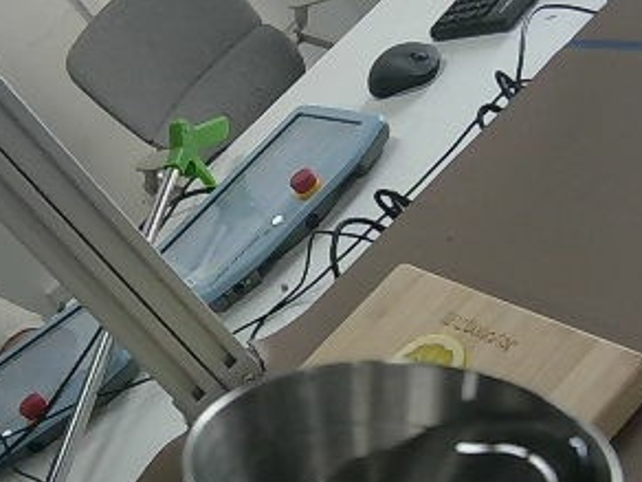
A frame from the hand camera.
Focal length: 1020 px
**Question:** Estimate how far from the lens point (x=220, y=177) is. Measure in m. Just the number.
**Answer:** 1.352

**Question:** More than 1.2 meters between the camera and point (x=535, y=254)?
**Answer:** no

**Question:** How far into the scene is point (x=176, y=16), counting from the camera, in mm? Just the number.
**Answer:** 2280

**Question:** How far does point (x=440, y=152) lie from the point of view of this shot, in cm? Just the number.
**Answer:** 108.2

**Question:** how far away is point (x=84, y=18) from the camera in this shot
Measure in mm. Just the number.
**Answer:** 2635

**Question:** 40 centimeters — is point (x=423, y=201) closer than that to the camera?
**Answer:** no

